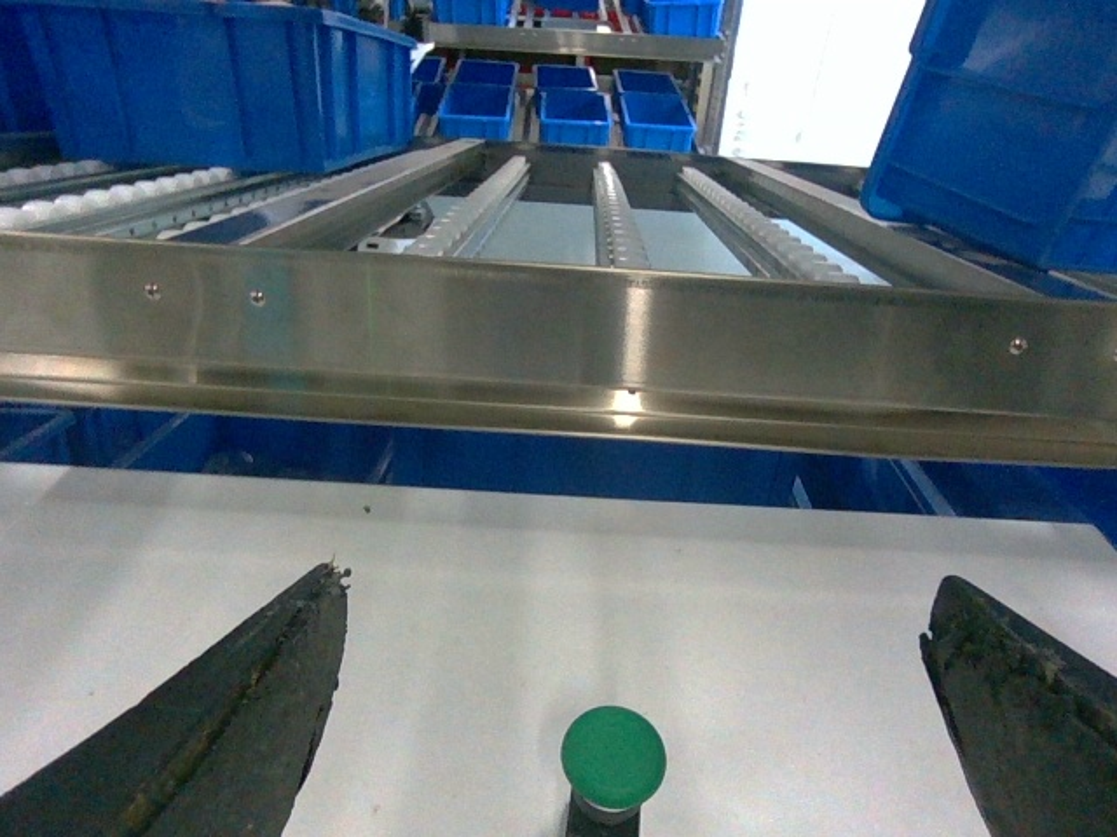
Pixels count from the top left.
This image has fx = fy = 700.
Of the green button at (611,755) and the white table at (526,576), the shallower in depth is the green button.
